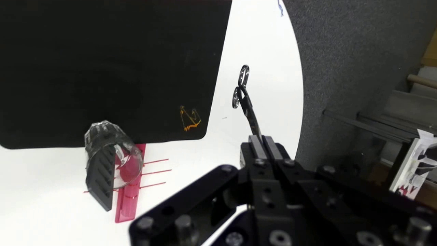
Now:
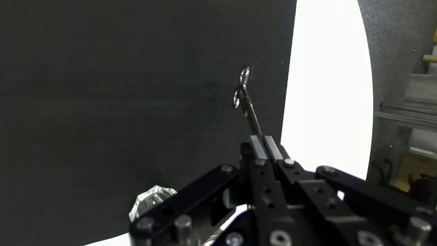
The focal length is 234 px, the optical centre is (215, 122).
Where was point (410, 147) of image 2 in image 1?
[381, 158]
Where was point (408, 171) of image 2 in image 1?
[374, 179]
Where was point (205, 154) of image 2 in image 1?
[145, 107]
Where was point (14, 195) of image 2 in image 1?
[13, 104]
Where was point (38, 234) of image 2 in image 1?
[25, 132]
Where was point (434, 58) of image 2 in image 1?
[419, 79]
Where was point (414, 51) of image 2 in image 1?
[399, 69]
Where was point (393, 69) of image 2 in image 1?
[375, 82]
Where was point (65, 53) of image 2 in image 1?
[53, 24]
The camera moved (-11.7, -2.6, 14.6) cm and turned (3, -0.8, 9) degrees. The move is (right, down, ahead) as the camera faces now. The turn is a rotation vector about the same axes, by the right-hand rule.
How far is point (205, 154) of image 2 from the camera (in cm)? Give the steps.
In image 1: (145, 107)
Lens distortion: small
With the camera's turn undone = (145, 107) rotated by (-3, 0.8, -9) degrees = (148, 130)
Shift in x = 148 − 205 = -57 px
Pixels from centre = 148 − 215 = -67 px
Depth = (focal length × move right − pixels from centre × move ahead) / shift = (234 × (-11.7) − (-67) × 14.6) / (-57) = (-2737.8 − (-978.2)) / (-57) = -1759.6 / (-57) = 30.9 cm
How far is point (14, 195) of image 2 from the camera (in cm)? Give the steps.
In image 1: (13, 104)
Lens distortion: small
With the camera's turn undone = (13, 104) rotated by (-3, 0.8, -9) degrees = (19, 148)
Shift in y = 148 − 195 = -47 px
Pixels from centre = 148 − 122 = 26 px
Depth = (focal length × move down − pixels from centre × move ahead) / shift = (234 × (-2.6) − 26 × 14.6) / (-47) = (-608.4 − 379.6) / (-47) = -988 / (-47) = 21.0 cm
